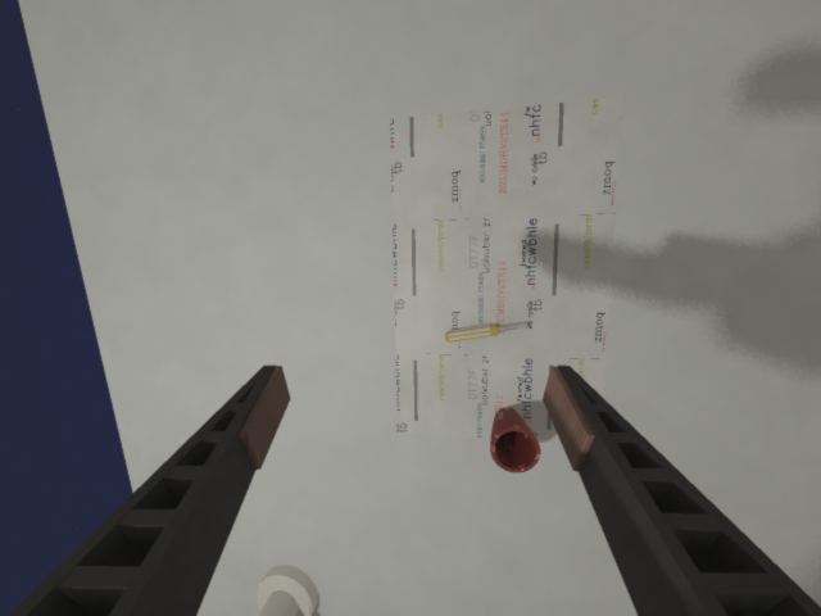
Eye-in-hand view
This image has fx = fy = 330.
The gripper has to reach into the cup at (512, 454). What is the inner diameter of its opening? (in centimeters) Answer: 4
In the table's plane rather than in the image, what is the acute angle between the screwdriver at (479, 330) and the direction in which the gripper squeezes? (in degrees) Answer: 11
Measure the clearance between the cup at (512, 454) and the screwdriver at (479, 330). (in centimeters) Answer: 9
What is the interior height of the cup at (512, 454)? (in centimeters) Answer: 7
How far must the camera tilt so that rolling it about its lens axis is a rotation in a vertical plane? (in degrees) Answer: 77
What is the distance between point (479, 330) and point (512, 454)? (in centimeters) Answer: 14
